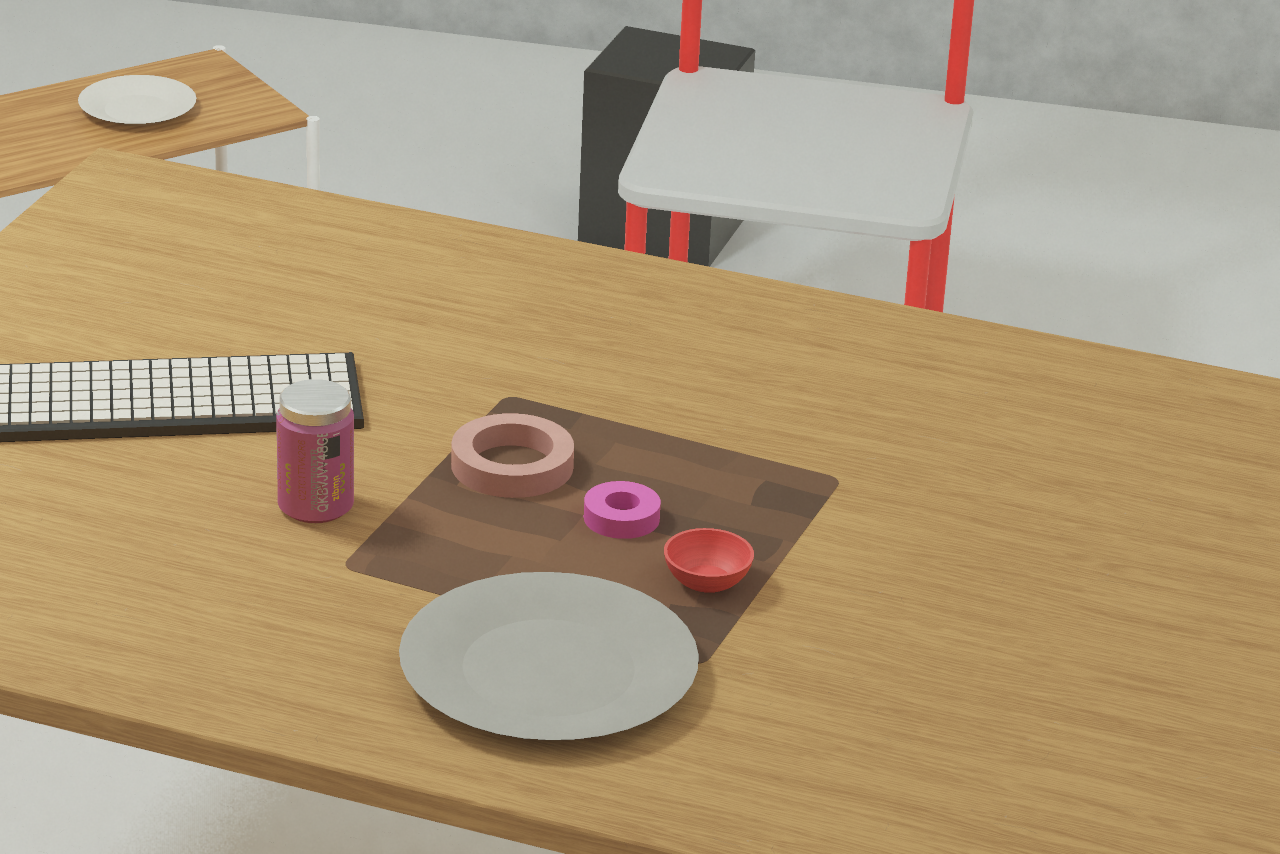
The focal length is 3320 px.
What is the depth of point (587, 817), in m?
2.647
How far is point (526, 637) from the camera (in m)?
2.858
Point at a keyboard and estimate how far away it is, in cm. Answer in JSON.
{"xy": [159, 395], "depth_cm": 316.7}
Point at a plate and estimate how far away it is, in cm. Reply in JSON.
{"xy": [548, 655], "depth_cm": 283.5}
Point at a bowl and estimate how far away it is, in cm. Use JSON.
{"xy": [708, 558], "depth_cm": 297.3}
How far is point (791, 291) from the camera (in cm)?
344.4
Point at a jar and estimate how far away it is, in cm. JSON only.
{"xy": [315, 451], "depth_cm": 296.7}
